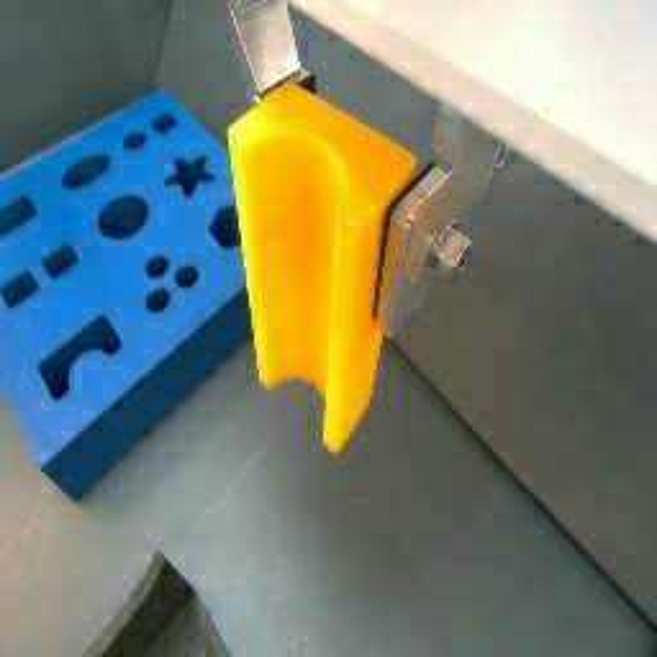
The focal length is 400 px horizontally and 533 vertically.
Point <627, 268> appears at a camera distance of 255 millimetres.
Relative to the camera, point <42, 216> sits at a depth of 342 millimetres.
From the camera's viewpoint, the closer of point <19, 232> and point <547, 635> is point <547, 635>.
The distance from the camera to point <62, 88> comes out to 450 millimetres.
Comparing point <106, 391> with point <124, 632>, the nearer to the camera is point <124, 632>.
